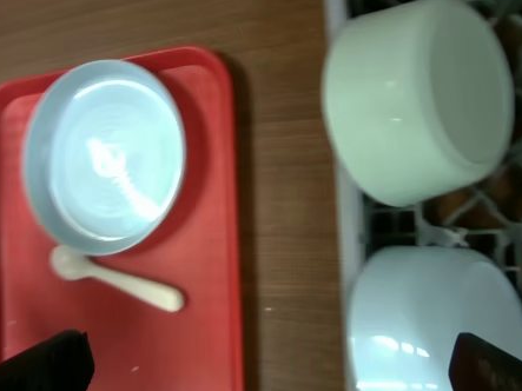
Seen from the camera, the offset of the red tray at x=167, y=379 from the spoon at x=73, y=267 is 100 mm to the right, 100 mm down and 24 mm back.
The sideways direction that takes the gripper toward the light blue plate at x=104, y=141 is left.
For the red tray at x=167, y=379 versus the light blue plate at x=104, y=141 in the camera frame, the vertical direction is down.
